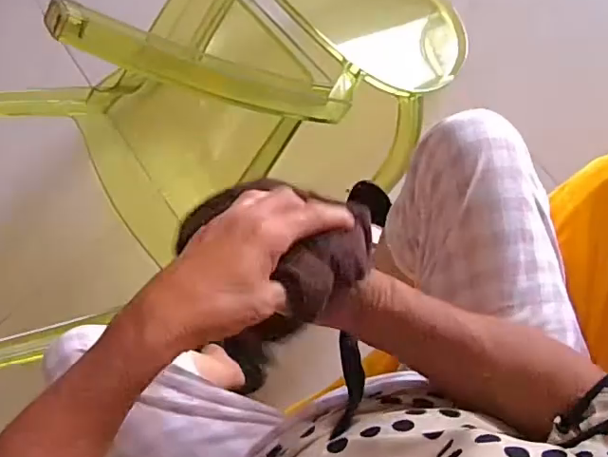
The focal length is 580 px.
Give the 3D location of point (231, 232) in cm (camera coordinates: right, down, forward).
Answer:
(-4.4, 0.2, 35.3)

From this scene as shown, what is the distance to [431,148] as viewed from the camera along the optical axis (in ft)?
1.80

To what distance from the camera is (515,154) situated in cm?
52.1

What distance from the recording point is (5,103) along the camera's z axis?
1016mm

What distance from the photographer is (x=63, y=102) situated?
1.05 metres

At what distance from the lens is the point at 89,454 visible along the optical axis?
323 millimetres

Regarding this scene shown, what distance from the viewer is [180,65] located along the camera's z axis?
565 mm

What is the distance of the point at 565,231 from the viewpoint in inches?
21.47

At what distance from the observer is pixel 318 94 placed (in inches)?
30.61

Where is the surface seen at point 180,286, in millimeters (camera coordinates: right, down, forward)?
(-71, 34, 332)

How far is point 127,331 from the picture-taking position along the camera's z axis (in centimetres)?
32.1
